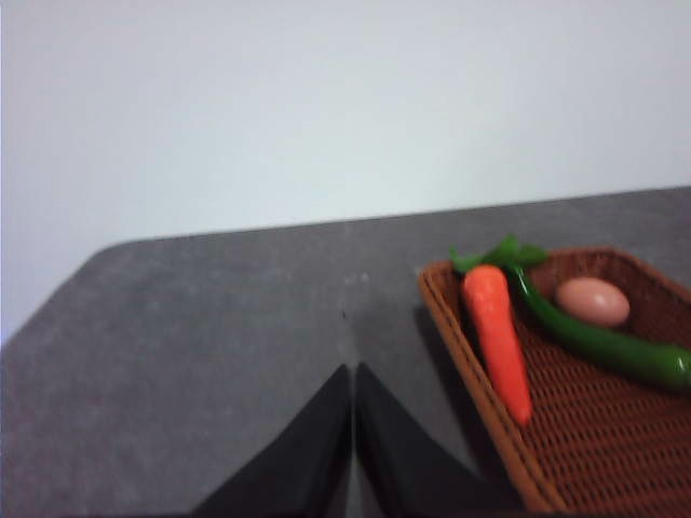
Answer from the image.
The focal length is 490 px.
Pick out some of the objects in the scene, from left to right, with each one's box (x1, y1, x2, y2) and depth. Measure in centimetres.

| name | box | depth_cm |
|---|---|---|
| brown tray | [419, 248, 691, 517] | 31.9 |
| orange carrot | [462, 264, 532, 426] | 39.6 |
| brown egg | [555, 277, 629, 327] | 41.0 |

